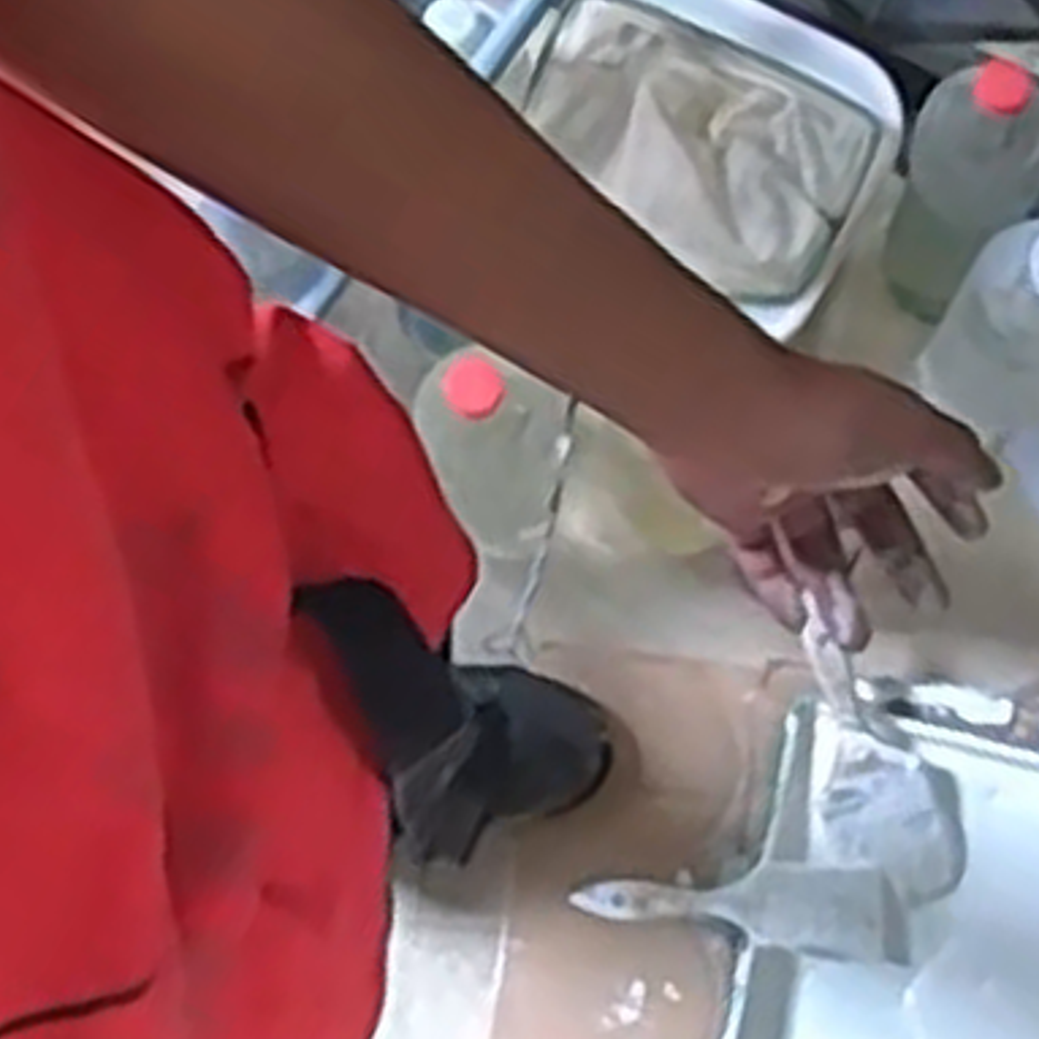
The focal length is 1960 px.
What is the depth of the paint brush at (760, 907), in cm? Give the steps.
Edge pixels: (569, 896), (908, 930)
Actual size across the line of sight ≈ 21.4 cm
Apparent size = √((908 − 569)² + (930 − 896)²) = 341 px
Distance = focal length × actual size / apparent size = 1960 × 21.4 / 341 = 123.0 cm
